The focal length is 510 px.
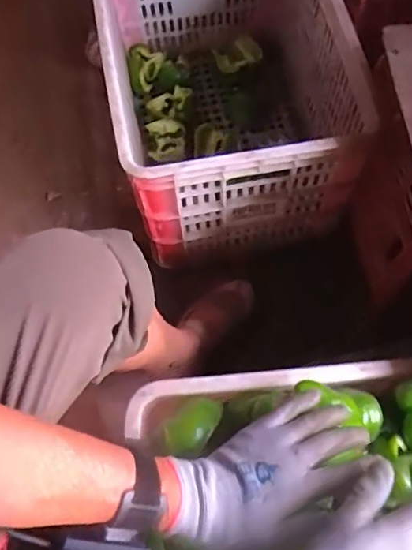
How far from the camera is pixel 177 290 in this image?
3.032 ft

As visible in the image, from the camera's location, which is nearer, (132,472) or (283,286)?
(132,472)

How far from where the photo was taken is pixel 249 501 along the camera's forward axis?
39.8cm

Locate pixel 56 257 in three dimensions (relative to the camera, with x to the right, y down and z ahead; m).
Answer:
(-0.115, -0.013, 0.403)

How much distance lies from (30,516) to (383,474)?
0.834 ft

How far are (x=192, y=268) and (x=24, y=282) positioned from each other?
53.4cm

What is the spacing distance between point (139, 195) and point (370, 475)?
46.5 cm

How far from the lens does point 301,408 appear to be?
1.459 ft

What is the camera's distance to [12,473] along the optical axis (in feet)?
1.062

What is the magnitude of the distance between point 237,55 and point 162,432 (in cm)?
82.3

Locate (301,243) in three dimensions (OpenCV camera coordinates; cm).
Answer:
(16.6, -5.5, 87.2)

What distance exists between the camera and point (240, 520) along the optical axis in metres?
0.398

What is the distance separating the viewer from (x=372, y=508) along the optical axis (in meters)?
0.358

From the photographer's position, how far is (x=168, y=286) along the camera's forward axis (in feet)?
3.023

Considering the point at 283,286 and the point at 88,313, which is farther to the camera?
the point at 283,286

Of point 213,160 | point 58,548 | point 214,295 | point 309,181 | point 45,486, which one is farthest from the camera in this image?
point 214,295

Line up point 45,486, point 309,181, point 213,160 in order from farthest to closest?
point 309,181 → point 213,160 → point 45,486

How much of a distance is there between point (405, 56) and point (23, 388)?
55.9 cm

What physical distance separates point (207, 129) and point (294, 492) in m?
0.716

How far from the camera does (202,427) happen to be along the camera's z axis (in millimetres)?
491

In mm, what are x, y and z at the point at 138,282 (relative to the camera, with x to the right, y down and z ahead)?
(-64, 8, 494)

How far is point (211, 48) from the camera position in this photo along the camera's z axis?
3.510ft

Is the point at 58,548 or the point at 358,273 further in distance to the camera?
the point at 358,273
